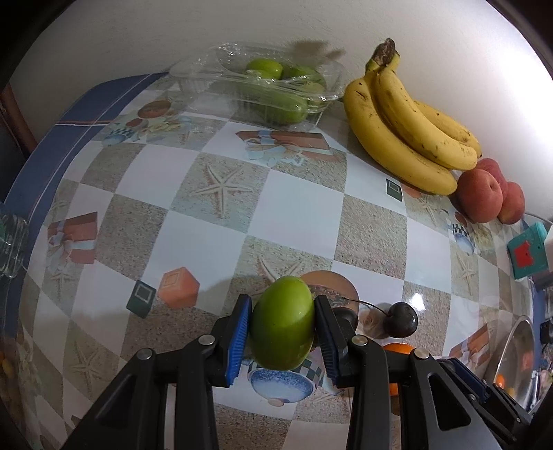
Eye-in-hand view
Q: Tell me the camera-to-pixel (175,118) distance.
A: ~7.6 inches
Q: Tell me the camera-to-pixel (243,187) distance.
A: ~6.5 inches
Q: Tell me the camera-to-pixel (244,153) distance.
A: ~7.0 inches
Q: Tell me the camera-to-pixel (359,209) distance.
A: ~6.8 inches
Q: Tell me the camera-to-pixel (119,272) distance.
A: ~5.1 inches
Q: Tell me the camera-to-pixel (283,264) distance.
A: ~5.9 inches
